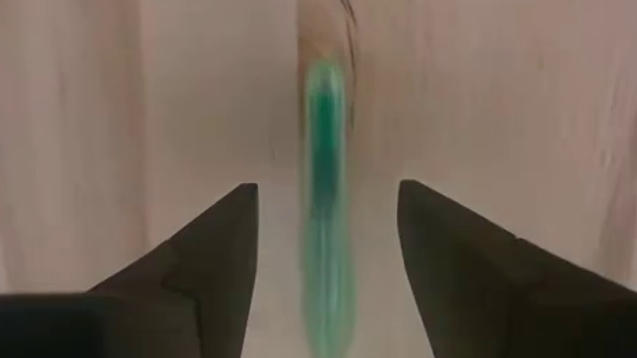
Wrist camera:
(1) Is the green marker at pixel column 325, row 142 at a distance of less than 3 centimetres from the tips of the gripper fingers?
Solution: Yes.
